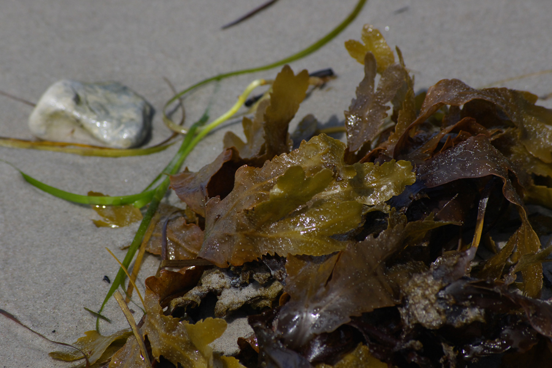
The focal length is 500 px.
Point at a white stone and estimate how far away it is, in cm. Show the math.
Position in the image: (91, 115)
Opposite edges: (32, 111), (150, 117)
Size in pixels = sqrt((150 - 32)^2 + (117 - 111)^2) = 118 px
Real size: about 5.8 cm
Depth = focal length * real size / size in pixels = 500 * 5.8 / 118 = 24.6 cm
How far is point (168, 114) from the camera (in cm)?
26.4
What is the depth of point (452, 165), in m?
0.169
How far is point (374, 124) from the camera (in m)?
0.187
